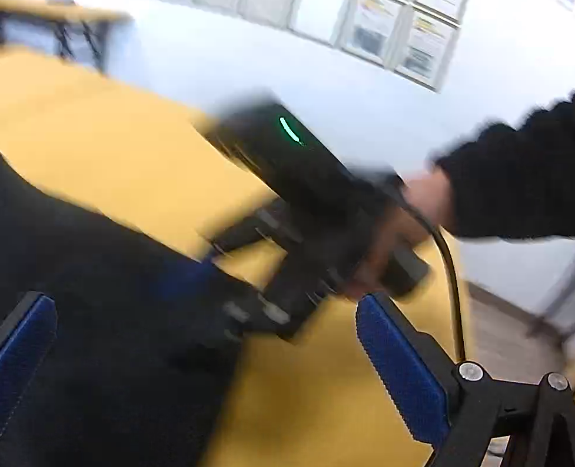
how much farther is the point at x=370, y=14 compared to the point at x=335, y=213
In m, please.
1.33

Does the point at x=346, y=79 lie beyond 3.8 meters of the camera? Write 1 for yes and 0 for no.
0

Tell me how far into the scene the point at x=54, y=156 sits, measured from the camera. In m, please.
0.49

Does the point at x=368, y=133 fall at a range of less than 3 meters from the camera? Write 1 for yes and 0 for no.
1

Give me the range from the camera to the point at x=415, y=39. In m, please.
1.59

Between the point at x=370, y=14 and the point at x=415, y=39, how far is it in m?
0.26

